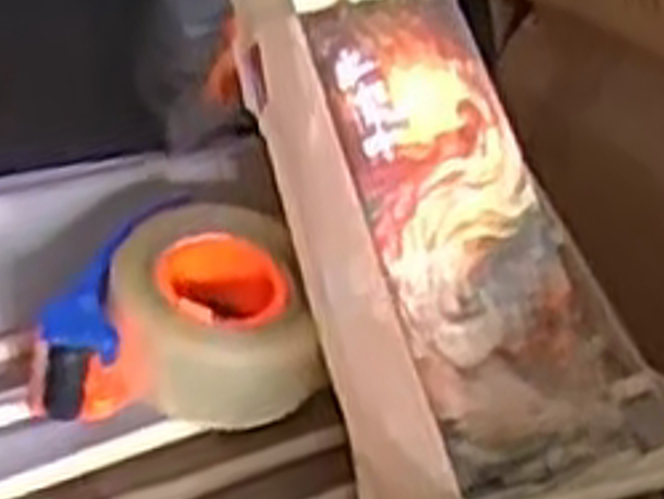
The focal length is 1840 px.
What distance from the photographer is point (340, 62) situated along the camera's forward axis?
102.1 cm

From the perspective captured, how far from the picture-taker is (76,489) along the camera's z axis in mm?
1050

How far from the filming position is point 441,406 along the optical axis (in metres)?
0.997

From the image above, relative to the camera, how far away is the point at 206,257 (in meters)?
1.109

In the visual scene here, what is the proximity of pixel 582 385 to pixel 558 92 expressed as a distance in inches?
24.47

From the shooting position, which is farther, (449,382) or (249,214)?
(249,214)

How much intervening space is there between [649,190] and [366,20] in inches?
24.37

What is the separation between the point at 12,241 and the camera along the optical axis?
1121 millimetres

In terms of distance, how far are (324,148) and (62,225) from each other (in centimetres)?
21.5

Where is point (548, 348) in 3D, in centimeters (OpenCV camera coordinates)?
(12.3, 5.6, 106.3)

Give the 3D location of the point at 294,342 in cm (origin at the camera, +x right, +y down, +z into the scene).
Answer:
(-2.1, 5.3, 105.4)

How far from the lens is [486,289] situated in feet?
3.444

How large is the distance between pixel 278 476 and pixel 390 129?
22.8 cm

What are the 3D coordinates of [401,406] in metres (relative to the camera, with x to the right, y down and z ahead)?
(0.039, 0.089, 1.048)

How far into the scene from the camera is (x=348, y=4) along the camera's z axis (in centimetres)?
105.3

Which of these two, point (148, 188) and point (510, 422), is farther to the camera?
point (148, 188)

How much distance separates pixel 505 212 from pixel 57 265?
0.899 ft

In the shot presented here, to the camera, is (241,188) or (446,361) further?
(241,188)

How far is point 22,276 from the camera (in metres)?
1.118

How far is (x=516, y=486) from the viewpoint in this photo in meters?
1.032

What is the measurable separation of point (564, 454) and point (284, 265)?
20.2 centimetres
